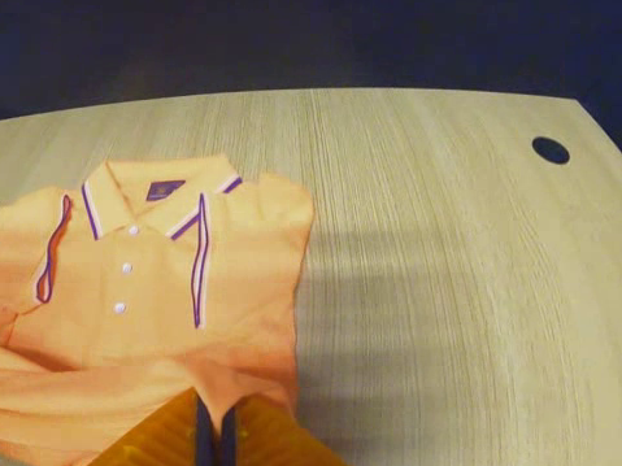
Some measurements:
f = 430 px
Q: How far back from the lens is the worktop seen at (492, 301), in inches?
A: It's about 12.7 inches away.
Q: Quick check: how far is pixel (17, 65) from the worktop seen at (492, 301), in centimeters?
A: About 68.5 centimeters, straight-line.
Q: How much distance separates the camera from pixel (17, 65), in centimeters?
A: I'd estimate 45.6 centimeters.
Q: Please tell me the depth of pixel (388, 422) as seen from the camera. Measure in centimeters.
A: Around 25.5 centimeters.
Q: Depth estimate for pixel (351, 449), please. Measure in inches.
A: It's 9.5 inches away.
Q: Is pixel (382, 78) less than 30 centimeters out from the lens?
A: No
